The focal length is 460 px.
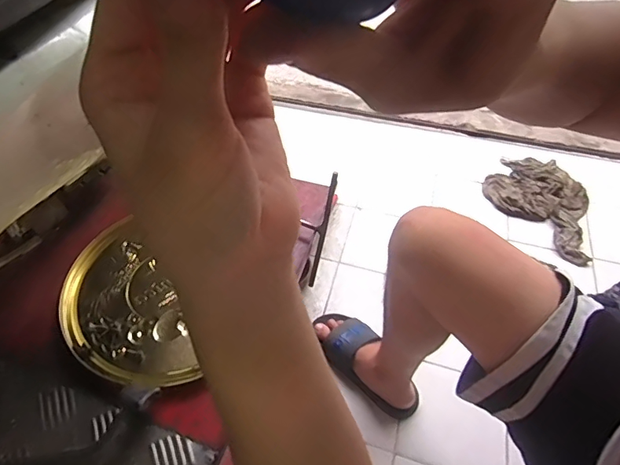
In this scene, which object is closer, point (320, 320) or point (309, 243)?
point (309, 243)

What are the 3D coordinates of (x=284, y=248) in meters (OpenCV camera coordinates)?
(-0.011, 0.006, 0.189)

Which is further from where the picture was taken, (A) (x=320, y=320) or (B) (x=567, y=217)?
(B) (x=567, y=217)

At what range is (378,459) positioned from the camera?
2.839 feet

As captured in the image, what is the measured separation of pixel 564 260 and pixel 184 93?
1.208 metres

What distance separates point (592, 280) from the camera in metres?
1.112

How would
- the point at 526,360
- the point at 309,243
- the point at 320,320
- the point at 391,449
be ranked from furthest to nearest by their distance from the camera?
the point at 320,320
the point at 391,449
the point at 309,243
the point at 526,360

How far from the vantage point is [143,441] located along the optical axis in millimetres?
447

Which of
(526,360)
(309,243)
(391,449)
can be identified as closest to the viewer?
(526,360)

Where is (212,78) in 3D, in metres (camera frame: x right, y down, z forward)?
(-0.028, -0.044, 0.127)

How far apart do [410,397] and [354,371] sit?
112 millimetres

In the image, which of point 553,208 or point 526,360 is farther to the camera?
point 553,208

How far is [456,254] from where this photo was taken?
0.545 meters

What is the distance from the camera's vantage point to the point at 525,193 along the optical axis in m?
1.260

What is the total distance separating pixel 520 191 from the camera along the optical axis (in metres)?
1.266

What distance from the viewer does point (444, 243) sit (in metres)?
0.549

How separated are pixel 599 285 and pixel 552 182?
0.965 feet

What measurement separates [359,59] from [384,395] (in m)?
0.844

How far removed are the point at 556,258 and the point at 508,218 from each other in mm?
144

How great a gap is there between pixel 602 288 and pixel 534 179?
1.068 feet

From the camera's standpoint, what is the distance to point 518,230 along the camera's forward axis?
47.85 inches

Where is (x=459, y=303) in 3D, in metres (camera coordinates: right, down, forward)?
(0.173, 0.082, 0.560)

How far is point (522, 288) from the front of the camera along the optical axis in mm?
531
